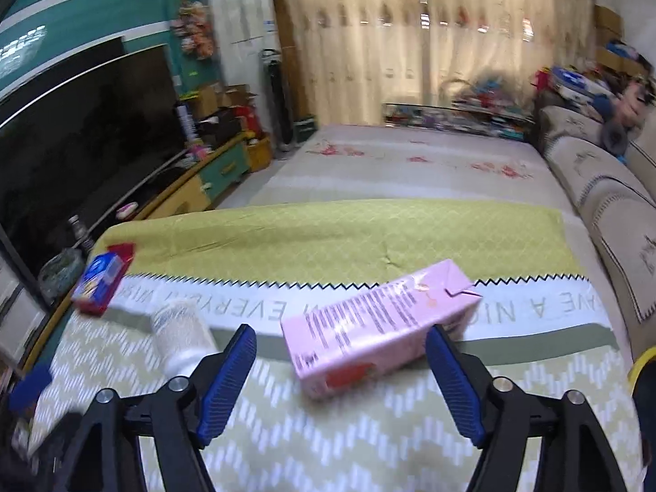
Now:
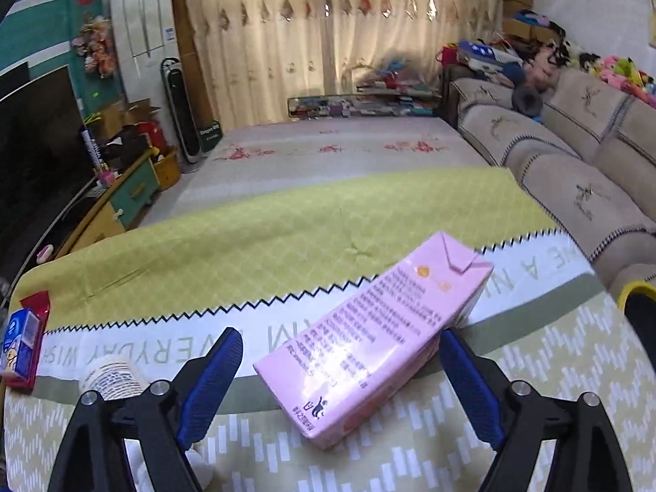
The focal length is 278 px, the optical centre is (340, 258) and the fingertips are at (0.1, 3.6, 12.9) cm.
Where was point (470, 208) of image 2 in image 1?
[497, 242]
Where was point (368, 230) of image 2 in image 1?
[402, 246]
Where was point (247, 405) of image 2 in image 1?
[272, 354]
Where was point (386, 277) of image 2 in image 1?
[391, 285]
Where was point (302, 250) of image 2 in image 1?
[346, 251]
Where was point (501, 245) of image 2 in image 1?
[516, 281]
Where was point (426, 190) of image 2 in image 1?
[462, 219]
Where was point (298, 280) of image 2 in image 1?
[338, 274]
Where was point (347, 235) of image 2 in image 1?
[384, 247]
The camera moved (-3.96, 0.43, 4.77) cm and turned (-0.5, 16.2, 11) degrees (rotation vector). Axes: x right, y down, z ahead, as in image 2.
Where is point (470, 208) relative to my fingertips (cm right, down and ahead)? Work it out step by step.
In image 1: (497, 242)
Lens distortion: too large to triangulate
Depth by eye ~ 22.6 cm
Right of the camera ~ 11.6 cm
Down from the camera ~ -4.4 cm
Offset = (right, down, depth) - fingertips = (11.6, -4.4, 22.6) - (0.1, 3.6, 12.9) = (11.5, -8.0, 9.7) cm
If I closed now, would that point be between the fingertips? no
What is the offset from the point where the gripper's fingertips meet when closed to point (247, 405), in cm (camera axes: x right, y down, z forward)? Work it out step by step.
In image 1: (272, 354)
Lens distortion: too large to triangulate
Depth by eye ~ 13.8 cm
Right of the camera ~ -5.4 cm
Down from the camera ~ 8.5 cm
Offset = (right, down, depth) - fingertips = (-5.4, 8.5, 13.8) - (0.1, 3.6, 12.9) = (-5.5, 4.9, 0.9) cm
If I closed now, would that point be between the fingertips? no
